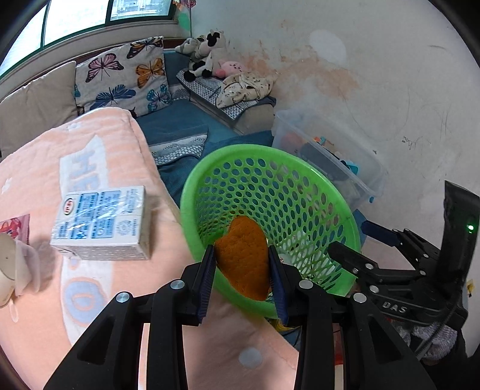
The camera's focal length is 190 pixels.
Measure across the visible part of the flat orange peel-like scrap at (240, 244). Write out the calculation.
Real span ≈ 5.3 cm
Edges: (239, 215), (244, 296)
Span in the image = √((244 − 239)² + (296 − 215)²) = 81 px
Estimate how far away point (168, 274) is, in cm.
15.9
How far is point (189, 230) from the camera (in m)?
0.178
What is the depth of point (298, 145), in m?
0.567
